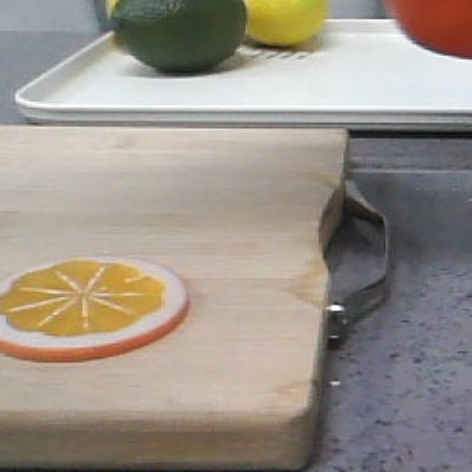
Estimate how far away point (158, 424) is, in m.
0.219
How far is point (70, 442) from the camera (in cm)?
22.2
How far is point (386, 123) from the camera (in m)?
0.477
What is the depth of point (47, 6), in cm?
74.6
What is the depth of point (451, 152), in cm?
48.3
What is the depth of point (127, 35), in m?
0.571
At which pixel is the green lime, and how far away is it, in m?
(167, 20), 0.565 m
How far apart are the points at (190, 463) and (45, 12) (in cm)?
62.4
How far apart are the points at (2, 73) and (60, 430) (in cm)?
62.7
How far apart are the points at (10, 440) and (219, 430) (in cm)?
5.0
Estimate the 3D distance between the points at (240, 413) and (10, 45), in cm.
64.0
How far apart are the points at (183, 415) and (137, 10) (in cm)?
40.7
